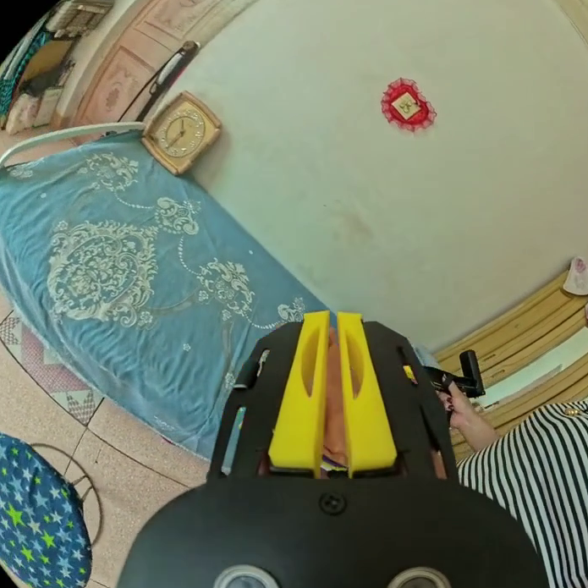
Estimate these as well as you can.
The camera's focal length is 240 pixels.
farther of point (190, 188) and point (418, 325) ... point (418, 325)
point (233, 210) distance from lens ... 1.271 metres
point (289, 195) range from camera ... 1.185 metres
camera depth of point (536, 234) ... 0.940 metres
measured depth of point (133, 440) ... 0.746 metres
